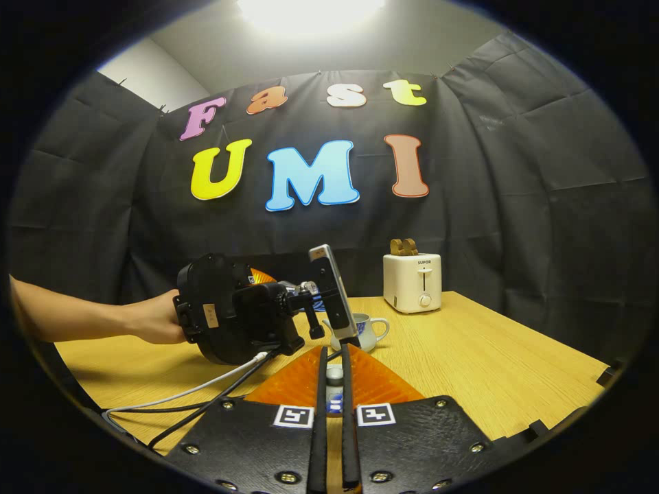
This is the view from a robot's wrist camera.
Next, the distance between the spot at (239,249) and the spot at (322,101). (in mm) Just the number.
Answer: 855
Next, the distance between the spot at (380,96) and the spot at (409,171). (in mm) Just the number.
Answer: 503
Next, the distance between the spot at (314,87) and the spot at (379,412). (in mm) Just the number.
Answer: 1278
